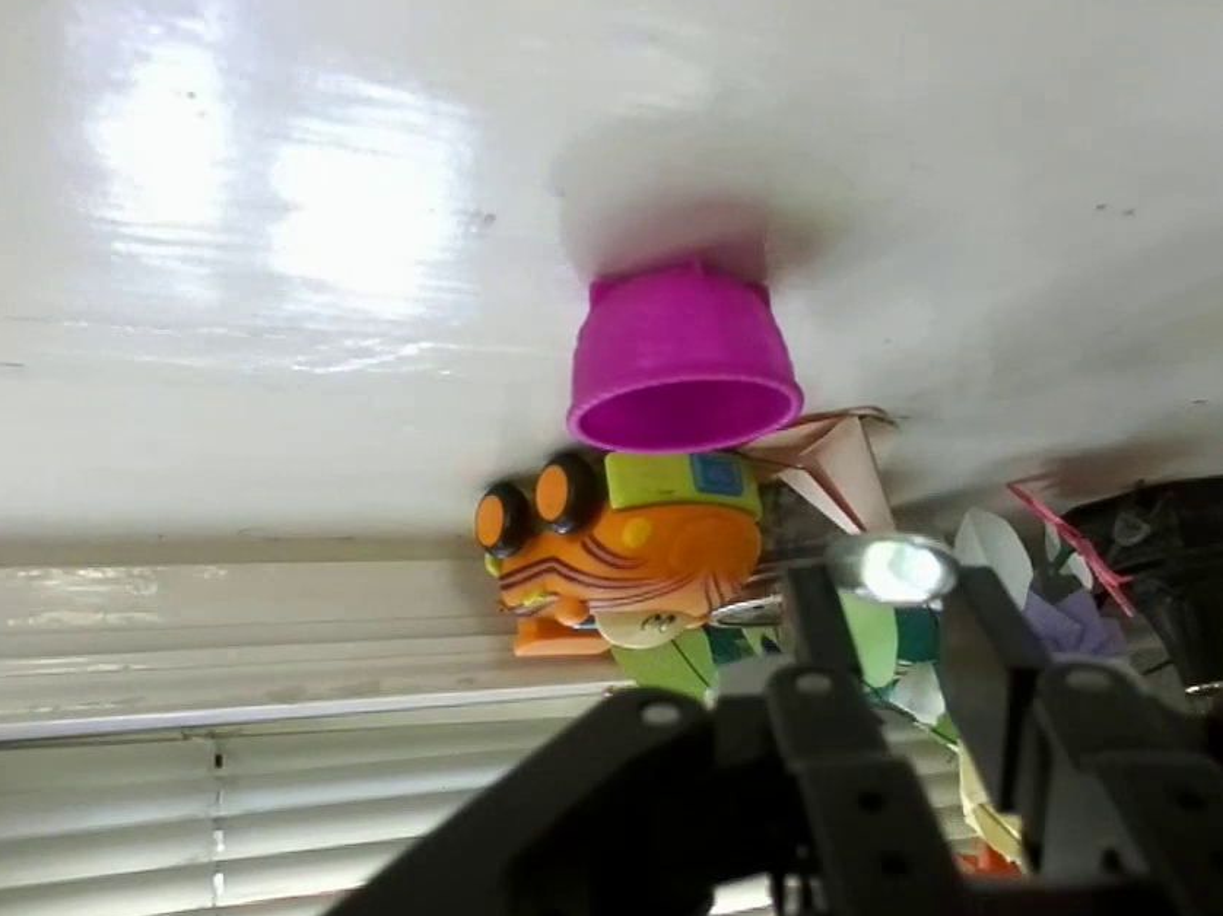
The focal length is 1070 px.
1. Would the magenta cup take up more of the picture if it were relocated to the orange toy car's position?
No
2. Once the picture is rotated 180 degrees, which would have the smaller top-origin y pixel value, the magenta cup or the orange toy car?
The orange toy car
